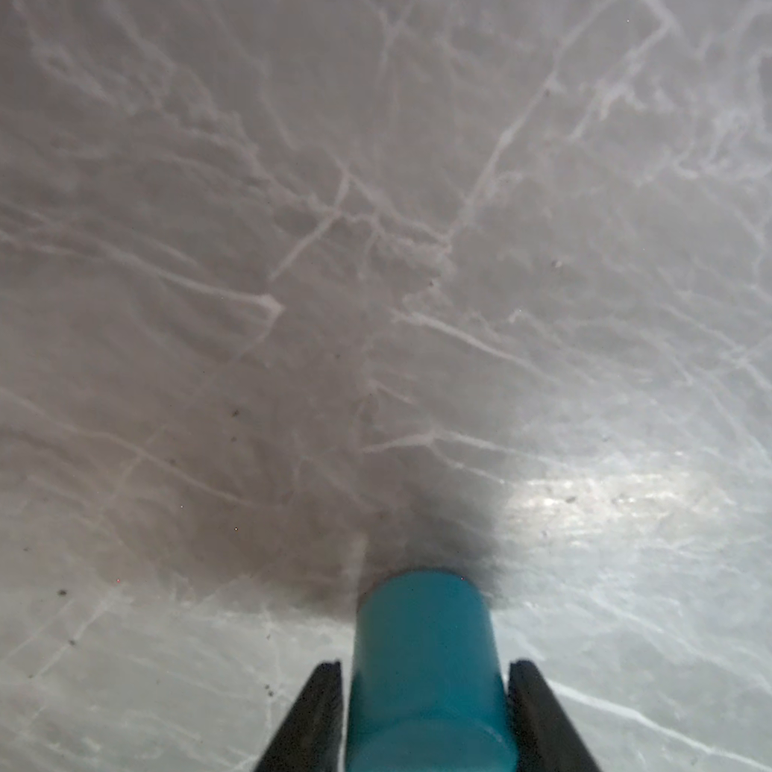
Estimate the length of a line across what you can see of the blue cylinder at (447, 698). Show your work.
Real size ≈ 2.6 cm
Opposite edges: (350, 698), (505, 698)
Size in pixels = 505 - 350 = 155 px
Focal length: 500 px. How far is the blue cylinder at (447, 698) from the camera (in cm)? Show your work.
Distance = focal length × real size / size in pixels = 500 × 2.6 / 155 = 8.4 cm
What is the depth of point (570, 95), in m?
0.073
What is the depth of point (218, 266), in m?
0.081
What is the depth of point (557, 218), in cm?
7.9
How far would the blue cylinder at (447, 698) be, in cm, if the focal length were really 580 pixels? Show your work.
Distance = focal length × real size / size in pixels = 580 × 2.6 / 155 = 9.7 cm
